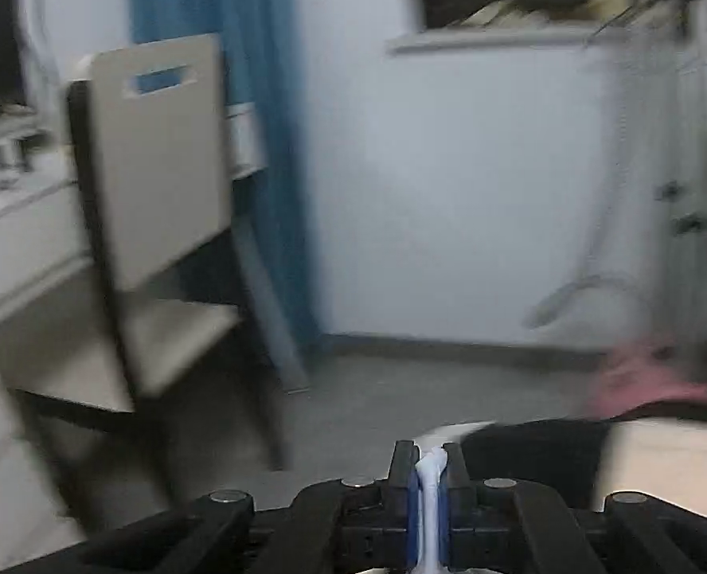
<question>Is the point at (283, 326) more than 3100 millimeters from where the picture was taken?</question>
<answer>Nope</answer>
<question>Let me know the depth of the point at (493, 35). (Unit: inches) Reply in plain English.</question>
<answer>The point at (493, 35) has a depth from the camera of 44.8 inches.</answer>
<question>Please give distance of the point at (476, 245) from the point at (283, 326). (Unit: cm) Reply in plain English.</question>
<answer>Taking depth into account, the point at (476, 245) and the point at (283, 326) are 53.6 centimeters apart.</answer>
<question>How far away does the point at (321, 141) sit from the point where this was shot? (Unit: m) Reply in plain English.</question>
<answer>Along the camera's viewing axis, the point at (321, 141) is 1.403 meters out.</answer>
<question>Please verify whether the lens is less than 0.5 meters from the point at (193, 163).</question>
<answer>Nope</answer>
